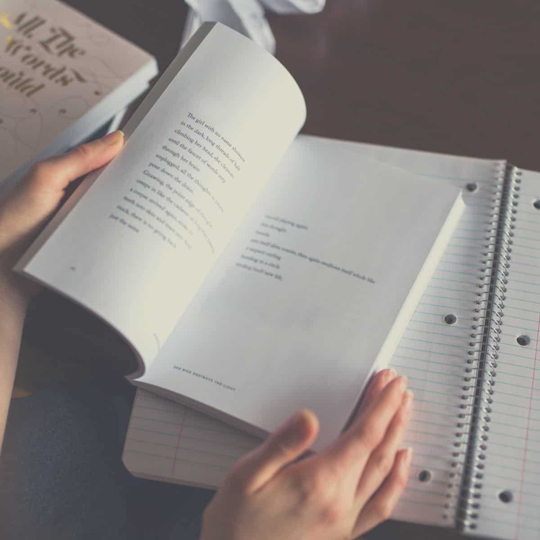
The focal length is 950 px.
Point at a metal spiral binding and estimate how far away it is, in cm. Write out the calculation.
Position in the image: (485, 350)
Edges: (461, 528), (509, 166)
Apparent size = √((509 − 461)² + (528 − 166)²) = 365 px
True size ≈ 23.2 cm
Distance = focal length × true size ÷ apparent size = 950 × 23.2 ÷ 365 = 60.4 cm
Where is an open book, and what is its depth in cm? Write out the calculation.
Position in the image: (247, 243)
Edges: (121, 153), (393, 350)
Apparent size = √((393 − 121)² + (350 − 153)²) = 336 px
True size ≈ 21.3 cm
Distance = focal length × true size ÷ apparent size = 950 × 21.3 ÷ 336 = 60.2 cm
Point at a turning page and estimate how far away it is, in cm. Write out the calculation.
Position in the image: (173, 188)
Edges: (90, 309), (265, 53)
Apparent size = √((265 − 90)² + (309 − 53)²) = 310 px
True size ≈ 19.3 cm
Distance = focal length × true size ÷ apparent size = 950 × 19.3 ÷ 310 = 59.1 cm
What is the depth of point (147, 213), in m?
0.57
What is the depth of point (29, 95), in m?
0.69
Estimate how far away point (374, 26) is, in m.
0.75
